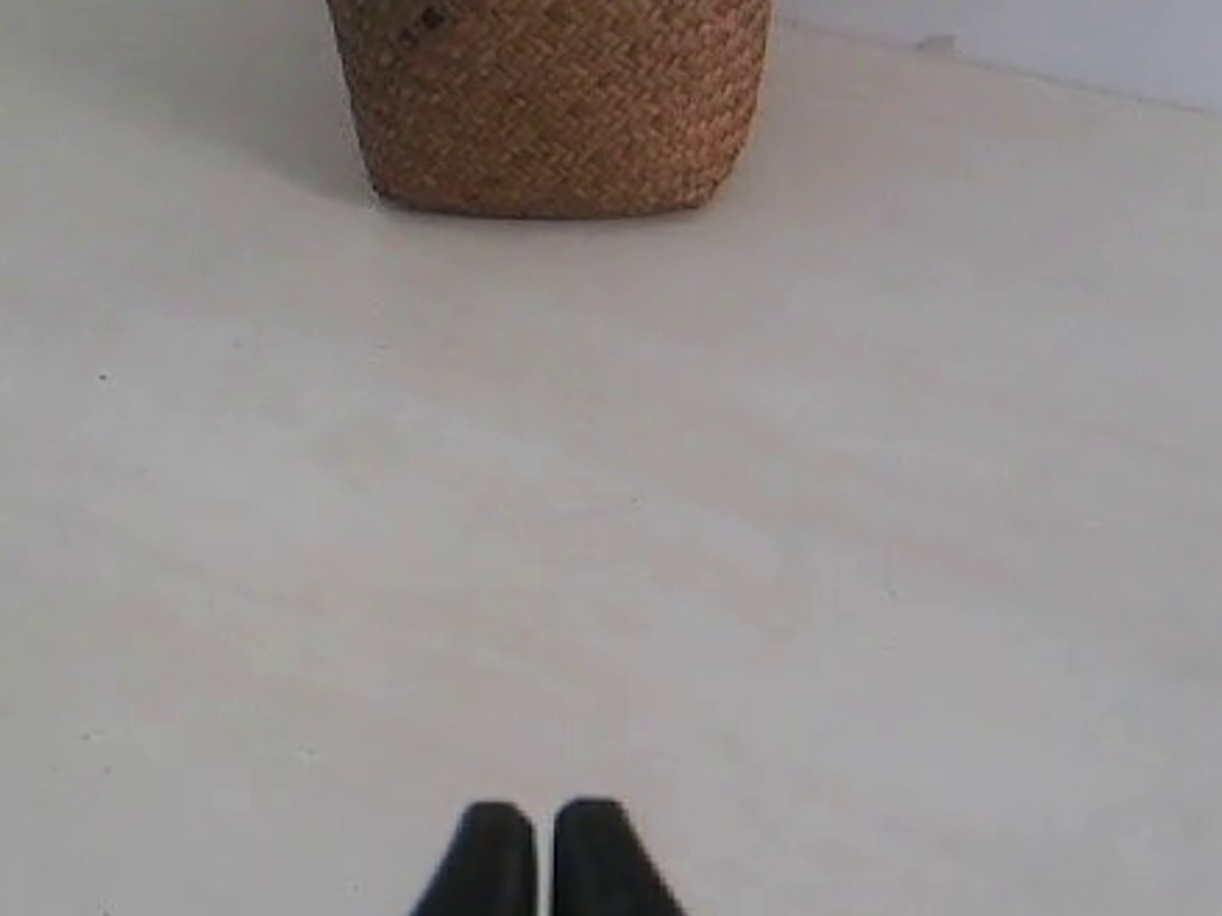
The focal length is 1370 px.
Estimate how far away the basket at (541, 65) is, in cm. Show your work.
Physical span ≈ 18.4 cm
Edge pixels: (343, 68), (761, 68)
Span in pixels = 761 − 343 = 418 px
Depth = focal length × physical span ÷ span in pixels = 1370 × 18.4 ÷ 418 = 60.3 cm
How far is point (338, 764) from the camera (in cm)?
42.7
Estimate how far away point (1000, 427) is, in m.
0.525
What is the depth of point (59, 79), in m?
0.739
